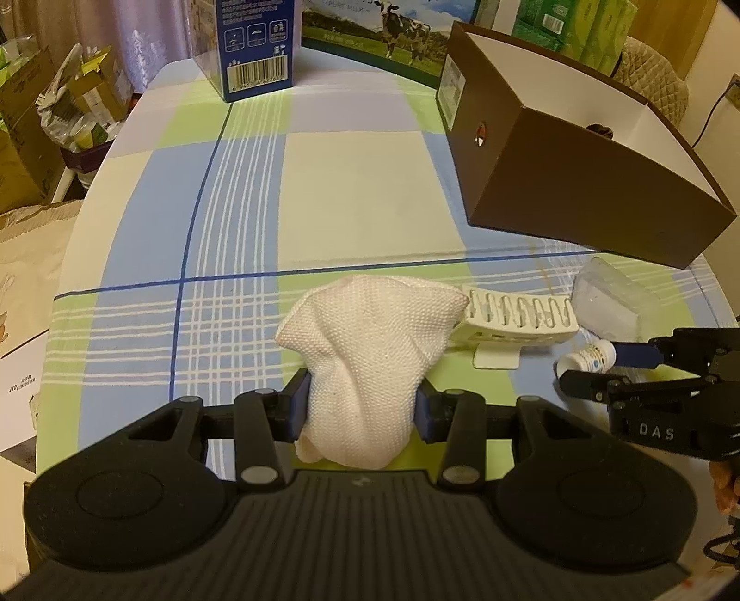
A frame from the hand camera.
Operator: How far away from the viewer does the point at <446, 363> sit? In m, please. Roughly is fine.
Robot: 0.21 meters.
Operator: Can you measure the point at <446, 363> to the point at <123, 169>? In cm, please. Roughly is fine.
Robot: 35 centimeters.
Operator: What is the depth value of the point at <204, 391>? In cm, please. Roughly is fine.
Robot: 19 centimeters.
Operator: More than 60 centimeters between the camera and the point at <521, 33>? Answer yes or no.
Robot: No.
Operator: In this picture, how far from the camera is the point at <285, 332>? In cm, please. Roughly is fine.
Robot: 14 centimeters.
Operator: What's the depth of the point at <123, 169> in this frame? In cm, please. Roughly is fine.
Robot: 28 centimeters.
